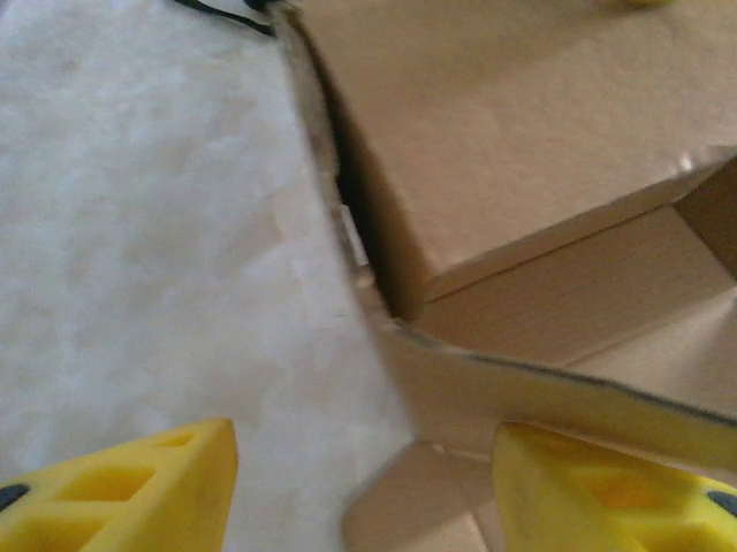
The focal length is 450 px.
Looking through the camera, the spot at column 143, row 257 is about 23.6 cm away.
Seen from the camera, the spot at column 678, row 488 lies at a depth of 6.5 cm.
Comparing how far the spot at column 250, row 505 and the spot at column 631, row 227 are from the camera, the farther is the spot at column 631, row 227.
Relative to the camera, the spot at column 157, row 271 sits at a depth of 23.1 cm.
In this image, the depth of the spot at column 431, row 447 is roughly 18.1 cm.
